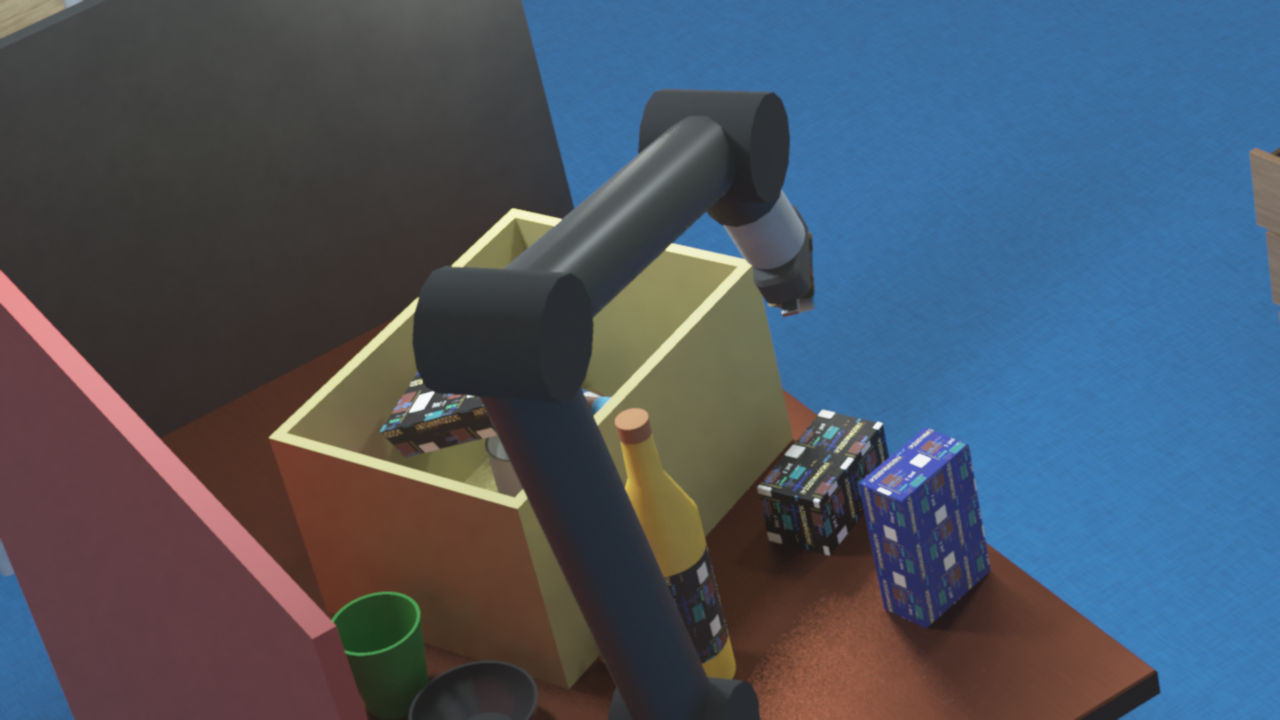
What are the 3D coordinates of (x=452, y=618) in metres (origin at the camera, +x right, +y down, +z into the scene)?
(-0.178, 0.246, 3.017)

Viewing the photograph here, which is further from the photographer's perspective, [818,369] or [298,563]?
[818,369]

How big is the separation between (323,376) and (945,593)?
0.845 metres

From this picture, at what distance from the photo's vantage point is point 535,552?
288.5cm

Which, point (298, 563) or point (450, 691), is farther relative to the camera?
point (298, 563)

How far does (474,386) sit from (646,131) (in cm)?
44.8

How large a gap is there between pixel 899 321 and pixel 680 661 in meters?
2.164

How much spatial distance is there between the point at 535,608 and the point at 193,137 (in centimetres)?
70.1

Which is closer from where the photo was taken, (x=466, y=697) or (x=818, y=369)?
(x=466, y=697)

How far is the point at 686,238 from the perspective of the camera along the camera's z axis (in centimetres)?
494.6

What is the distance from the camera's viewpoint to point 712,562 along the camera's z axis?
3.082m

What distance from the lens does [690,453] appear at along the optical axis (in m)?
3.064

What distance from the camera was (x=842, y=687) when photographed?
2900 millimetres

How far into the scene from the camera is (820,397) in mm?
4545

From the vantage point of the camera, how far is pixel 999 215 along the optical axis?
4.826m

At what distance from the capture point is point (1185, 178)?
4806mm

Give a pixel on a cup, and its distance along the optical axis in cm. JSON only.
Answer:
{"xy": [384, 651], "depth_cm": 292.6}

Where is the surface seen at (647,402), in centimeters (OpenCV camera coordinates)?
(0.7, 4.0, 298.5)
